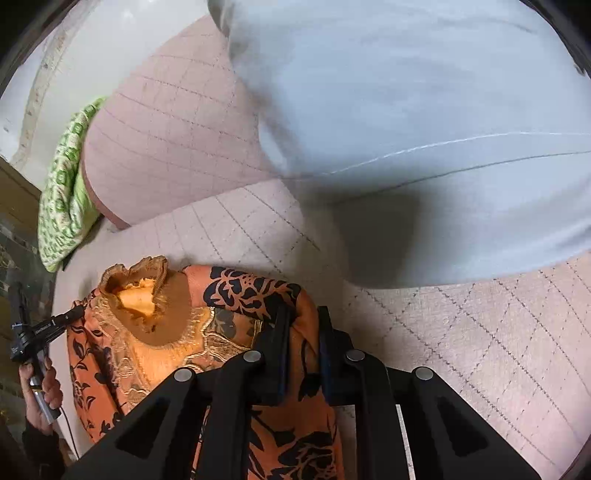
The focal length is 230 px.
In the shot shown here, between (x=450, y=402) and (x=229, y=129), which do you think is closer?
(x=450, y=402)

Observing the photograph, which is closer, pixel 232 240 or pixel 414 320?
pixel 414 320

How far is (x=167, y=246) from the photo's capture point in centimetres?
27.6

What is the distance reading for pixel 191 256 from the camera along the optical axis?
25.0cm

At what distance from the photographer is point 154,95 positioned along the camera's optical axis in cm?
20.3

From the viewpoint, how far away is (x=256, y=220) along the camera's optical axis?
0.234 metres

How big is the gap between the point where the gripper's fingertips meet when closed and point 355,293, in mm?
58

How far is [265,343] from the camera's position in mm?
83

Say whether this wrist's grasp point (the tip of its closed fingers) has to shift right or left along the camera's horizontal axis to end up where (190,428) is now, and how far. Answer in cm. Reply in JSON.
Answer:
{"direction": "left", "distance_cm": 3.2}

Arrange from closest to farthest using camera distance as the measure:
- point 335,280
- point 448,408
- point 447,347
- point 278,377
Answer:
point 448,408 → point 278,377 → point 447,347 → point 335,280

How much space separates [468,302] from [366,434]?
14.1 centimetres

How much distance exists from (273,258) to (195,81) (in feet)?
0.774

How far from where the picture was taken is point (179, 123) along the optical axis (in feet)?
0.769

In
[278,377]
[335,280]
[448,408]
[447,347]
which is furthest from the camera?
[335,280]

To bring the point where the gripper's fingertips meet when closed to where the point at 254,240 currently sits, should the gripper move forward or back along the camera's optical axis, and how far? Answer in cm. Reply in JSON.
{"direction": "forward", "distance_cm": 9.5}

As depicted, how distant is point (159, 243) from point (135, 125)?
7.15 inches

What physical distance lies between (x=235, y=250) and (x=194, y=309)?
9.3 centimetres

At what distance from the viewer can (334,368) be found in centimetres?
7.0

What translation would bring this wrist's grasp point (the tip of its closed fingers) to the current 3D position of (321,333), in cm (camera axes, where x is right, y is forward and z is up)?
(0.9, -4.0, 0.2)

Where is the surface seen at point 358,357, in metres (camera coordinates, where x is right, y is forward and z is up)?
(0.021, 0.071, -0.037)

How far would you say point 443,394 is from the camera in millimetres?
48

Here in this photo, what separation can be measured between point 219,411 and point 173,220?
30.7 cm

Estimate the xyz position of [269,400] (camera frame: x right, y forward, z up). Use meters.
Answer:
(-0.009, 0.061, -0.047)

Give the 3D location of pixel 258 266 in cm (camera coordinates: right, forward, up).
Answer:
(-3.6, 21.1, -1.4)

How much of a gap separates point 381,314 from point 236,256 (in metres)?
0.147

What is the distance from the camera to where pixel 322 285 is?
18.0 centimetres

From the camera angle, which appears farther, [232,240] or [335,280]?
[232,240]
